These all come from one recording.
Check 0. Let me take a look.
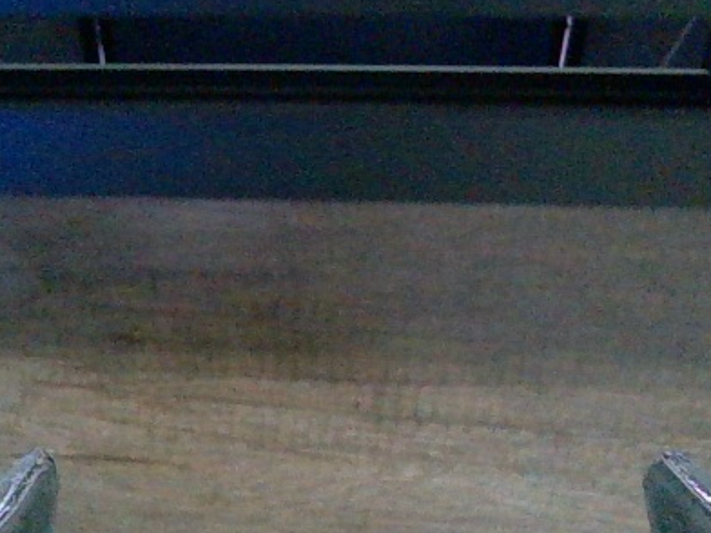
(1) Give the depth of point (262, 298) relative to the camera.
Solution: 24.3 centimeters
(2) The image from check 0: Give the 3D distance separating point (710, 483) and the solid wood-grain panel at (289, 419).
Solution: 18.6 centimeters
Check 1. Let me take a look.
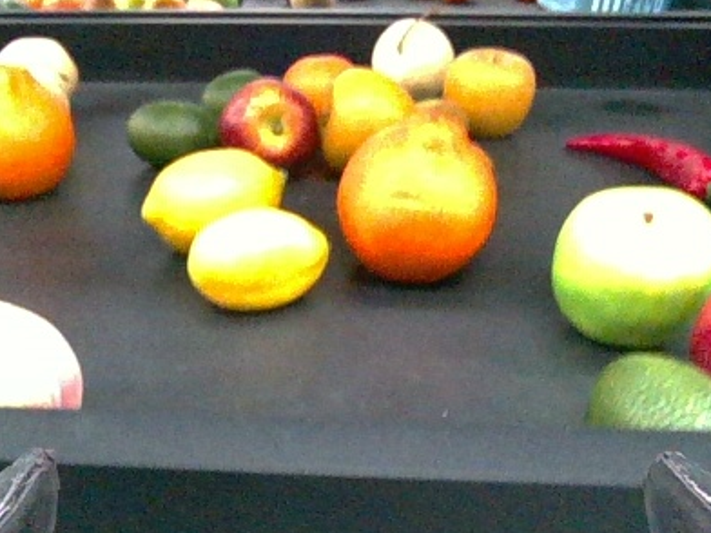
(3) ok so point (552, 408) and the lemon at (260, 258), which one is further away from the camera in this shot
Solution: The lemon at (260, 258)
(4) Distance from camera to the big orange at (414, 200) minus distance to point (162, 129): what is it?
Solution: -15.5 centimeters
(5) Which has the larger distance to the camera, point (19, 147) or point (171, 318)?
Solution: Point (19, 147)
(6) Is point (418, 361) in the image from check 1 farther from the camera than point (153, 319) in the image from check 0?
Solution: Yes
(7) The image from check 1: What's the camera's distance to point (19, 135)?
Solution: 51.3 centimeters
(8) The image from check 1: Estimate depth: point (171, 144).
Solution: 56.1 centimeters
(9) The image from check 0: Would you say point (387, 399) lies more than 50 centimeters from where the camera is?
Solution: No
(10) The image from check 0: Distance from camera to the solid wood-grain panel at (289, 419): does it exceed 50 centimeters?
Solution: No
